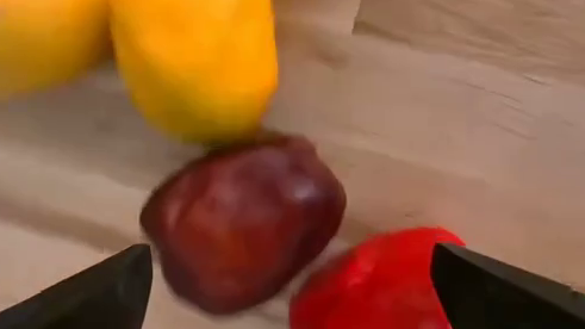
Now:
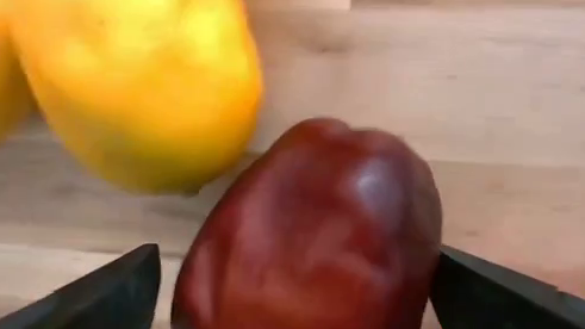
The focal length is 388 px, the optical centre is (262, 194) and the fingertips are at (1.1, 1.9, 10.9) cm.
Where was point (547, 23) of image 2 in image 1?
[483, 74]
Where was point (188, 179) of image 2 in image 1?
[216, 138]
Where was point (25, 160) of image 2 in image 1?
[84, 97]
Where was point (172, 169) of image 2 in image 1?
[207, 127]
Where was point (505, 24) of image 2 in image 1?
[456, 69]
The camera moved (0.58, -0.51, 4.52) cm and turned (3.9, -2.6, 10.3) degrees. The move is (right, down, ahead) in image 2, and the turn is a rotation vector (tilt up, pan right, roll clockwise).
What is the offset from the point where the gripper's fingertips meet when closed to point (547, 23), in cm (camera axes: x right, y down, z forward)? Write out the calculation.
Match in image 1: (483, 74)
Lens distortion: small
With the camera's turn undone = (483, 74) rotated by (-3.9, 2.6, -10.3) degrees = (479, 61)
Shift in x = 479 - 547 = -68 px
Pixels from centre = 479 - 262 = 217 px
Depth = (focal length * move right - pixels from centre * move ahead) / shift = (388 * 0.58 - 217 * 4.52) / (-68) = (225.04 - 980.84) / (-68) = -755.8 / (-68) = 11.1 cm
Right of the camera ~ 8.3 cm
Down from the camera ~ -5.0 cm
From the fingertips = (right, down, depth) - fingertips = (8.3, -5.0, 11.1) - (1.1, 1.9, 10.9) = (7.2, -6.9, 0.2) cm
Would closing now pinch that exact spot? no
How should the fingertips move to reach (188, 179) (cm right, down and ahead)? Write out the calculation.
Match in image 1: (216, 138)
Lens distortion: small
With the camera's turn undone = (216, 138) rotated by (-3.9, 2.6, -10.3) degrees = (227, 172)
Shift in x = 227 - 188 = 39 px
Pixels from centre = 227 - 262 = -35 px
Depth = (focal length * move right - pixels from centre * move ahead) / shift = (388 * 0.58 - (-35) * 4.52) / 39 = (225.04 - (-158.2)) / 39 = 383.24 / 39 = 9.8 cm
Right of the camera = (x - centre x) * depth / focal length = (188 - 262) * 9.8 / 388 = -1.9 cm
Down from the camera = (y - centre y) * depth / focal length = (179 - 194) * 9.8 / 388 = -0.4 cm
From the fingertips = (right, down, depth) - fingertips = (-1.9, -0.4, 9.8) - (1.1, 1.9, 10.9) = (-3.0, -2.3, -1.1) cm
Would closing now pinch that exact spot? no
